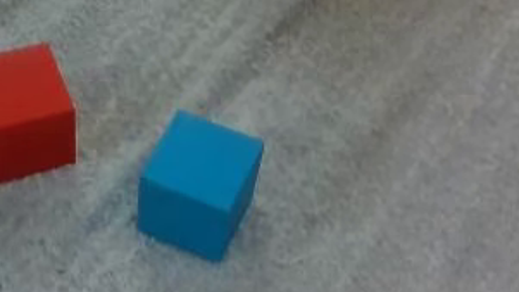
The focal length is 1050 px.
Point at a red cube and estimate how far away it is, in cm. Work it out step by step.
Position in the image: (16, 90)
Endpoints: (4, 52), (38, 172)
Apparent size = sqrt((38 - 4)**2 + (172 - 52)**2) = 125 px
True size ~ 5.5 cm
Depth = focal length * true size / apparent size = 1050 * 5.5 / 125 = 46.2 cm
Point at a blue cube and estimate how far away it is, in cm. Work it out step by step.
Position in the image: (199, 175)
Endpoints: (174, 244), (219, 126)
Apparent size = sqrt((219 - 174)**2 + (244 - 126)**2) = 126 px
True size ~ 5.4 cm
Depth = focal length * true size / apparent size = 1050 * 5.4 / 126 = 45.0 cm
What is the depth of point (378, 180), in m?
0.49
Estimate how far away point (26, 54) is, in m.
0.47
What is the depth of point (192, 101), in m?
0.51
